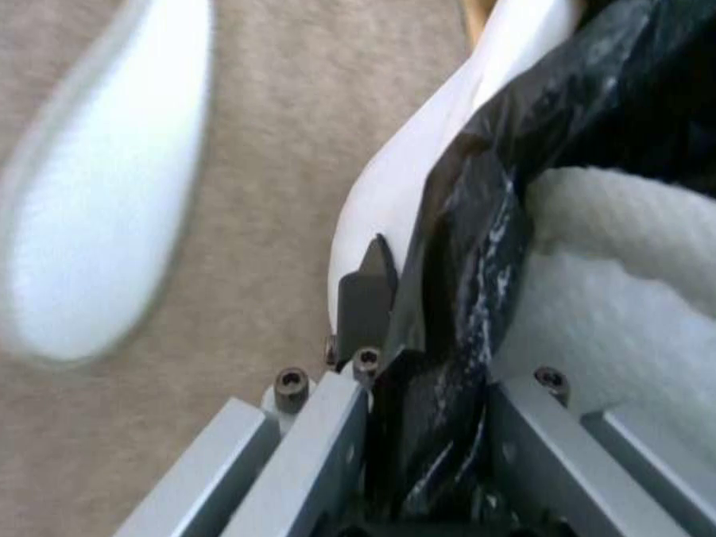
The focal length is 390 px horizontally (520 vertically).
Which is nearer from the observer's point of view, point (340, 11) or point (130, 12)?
point (130, 12)

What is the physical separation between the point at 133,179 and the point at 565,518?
24.6 centimetres

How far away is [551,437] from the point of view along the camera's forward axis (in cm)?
7.4

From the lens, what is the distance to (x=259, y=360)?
0.296 meters

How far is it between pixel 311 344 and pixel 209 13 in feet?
0.725

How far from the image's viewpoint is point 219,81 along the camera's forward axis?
327mm

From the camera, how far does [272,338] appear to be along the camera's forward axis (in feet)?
0.996

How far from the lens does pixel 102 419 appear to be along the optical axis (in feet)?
0.802

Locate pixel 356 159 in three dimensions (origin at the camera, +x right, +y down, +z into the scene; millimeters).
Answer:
(-2, -80, 377)

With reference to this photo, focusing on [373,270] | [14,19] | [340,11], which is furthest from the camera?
[340,11]

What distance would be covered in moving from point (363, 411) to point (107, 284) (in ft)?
0.655

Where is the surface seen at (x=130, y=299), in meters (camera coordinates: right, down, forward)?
(-0.144, 0.015, 0.244)

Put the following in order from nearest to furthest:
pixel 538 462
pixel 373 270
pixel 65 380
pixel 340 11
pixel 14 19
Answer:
pixel 538 462 < pixel 373 270 < pixel 65 380 < pixel 14 19 < pixel 340 11

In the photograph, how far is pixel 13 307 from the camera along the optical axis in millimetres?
177

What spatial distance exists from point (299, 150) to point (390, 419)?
0.290 metres

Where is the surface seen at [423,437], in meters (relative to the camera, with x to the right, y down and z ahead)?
(0.013, 0.026, 0.079)

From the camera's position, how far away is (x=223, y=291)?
29.4 centimetres

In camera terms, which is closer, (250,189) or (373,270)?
(373,270)

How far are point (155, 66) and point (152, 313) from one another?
123mm

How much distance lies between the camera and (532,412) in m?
0.079

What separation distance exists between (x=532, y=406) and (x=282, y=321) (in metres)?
0.249

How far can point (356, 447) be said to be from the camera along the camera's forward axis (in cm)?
8.6

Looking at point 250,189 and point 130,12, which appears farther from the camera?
point 250,189
